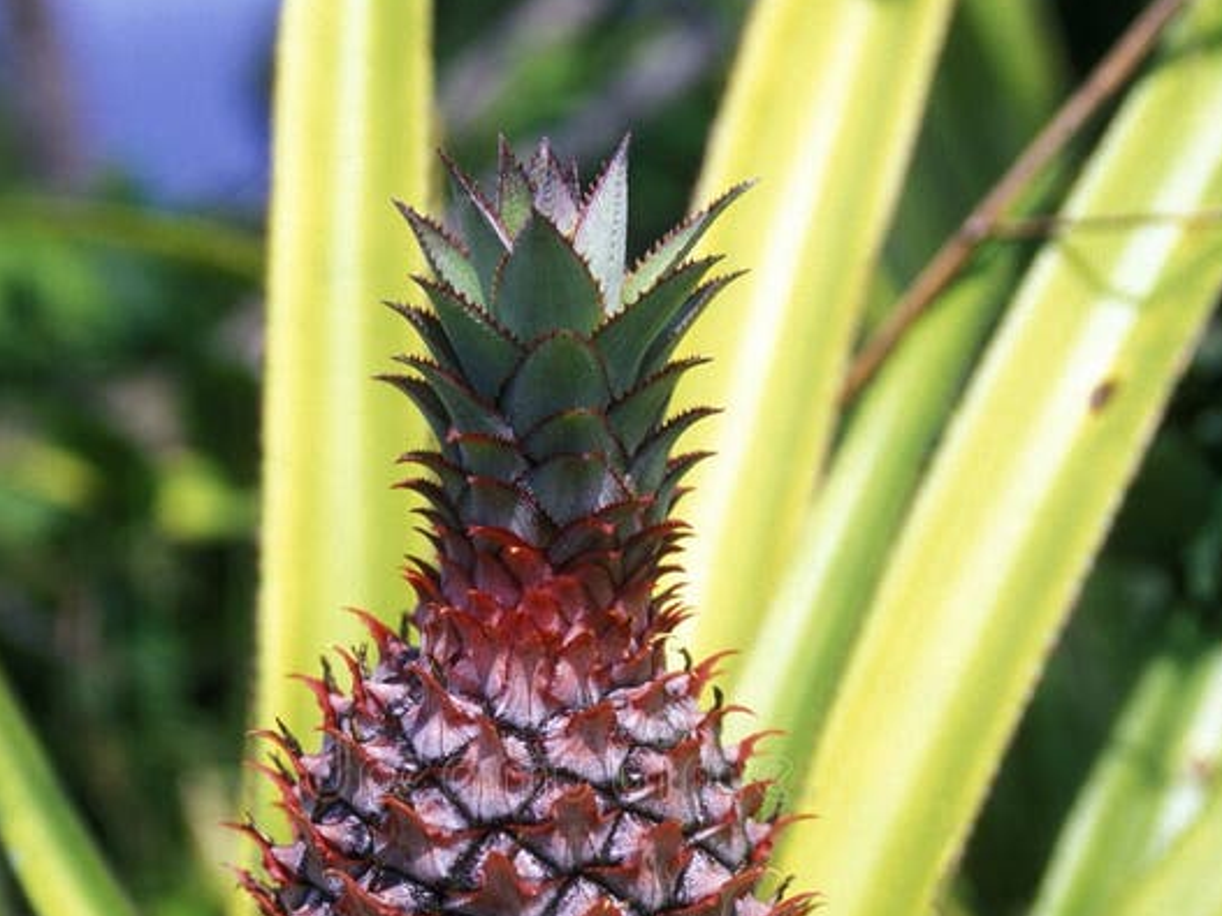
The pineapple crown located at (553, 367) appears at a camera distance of 52.4 cm.
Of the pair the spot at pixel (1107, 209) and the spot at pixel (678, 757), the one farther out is the spot at pixel (1107, 209).
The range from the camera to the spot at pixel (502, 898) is 52.7 cm.
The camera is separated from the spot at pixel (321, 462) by 68.8 cm.
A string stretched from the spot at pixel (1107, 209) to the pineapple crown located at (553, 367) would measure 26.1 cm.
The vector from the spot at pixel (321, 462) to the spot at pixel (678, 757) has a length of 18.7 cm.
